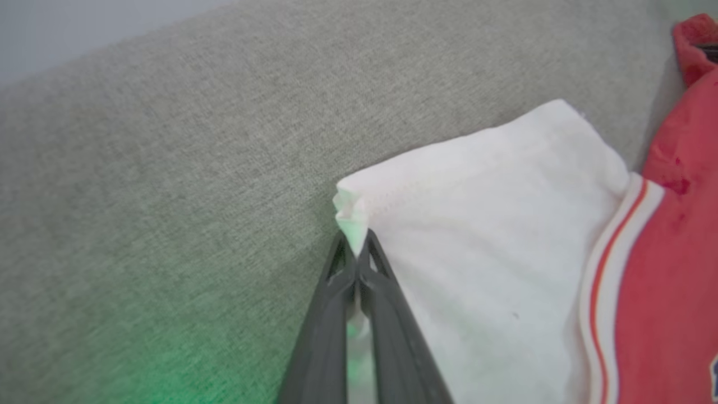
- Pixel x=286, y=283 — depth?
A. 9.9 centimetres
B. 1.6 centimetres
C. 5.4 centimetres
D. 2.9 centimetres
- A
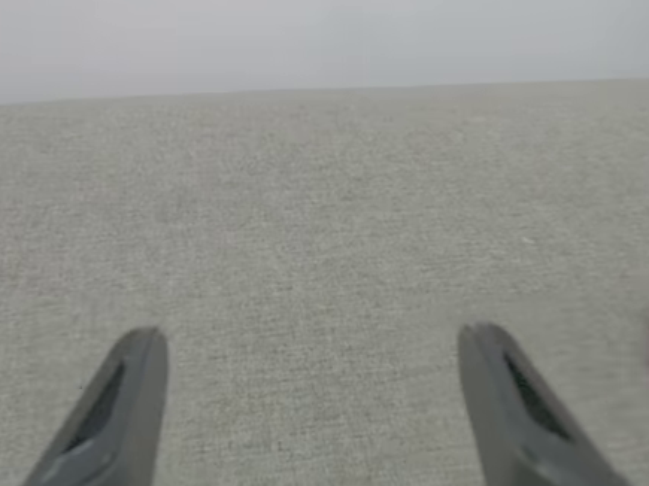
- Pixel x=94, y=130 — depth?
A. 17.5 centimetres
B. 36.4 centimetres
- B
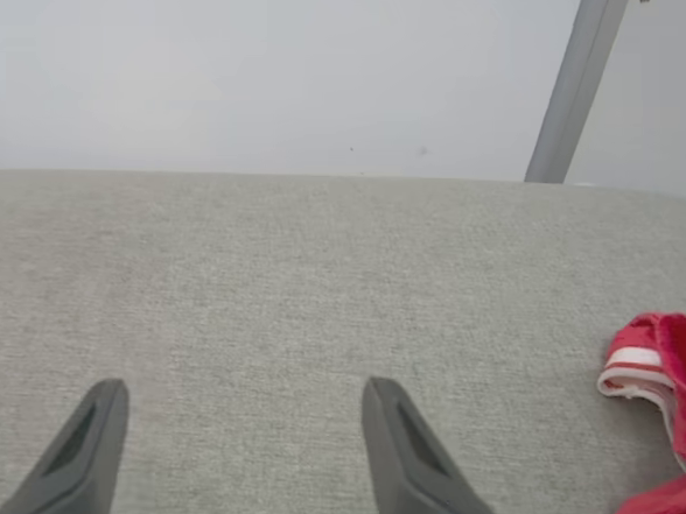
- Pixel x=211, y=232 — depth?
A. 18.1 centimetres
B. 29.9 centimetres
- B
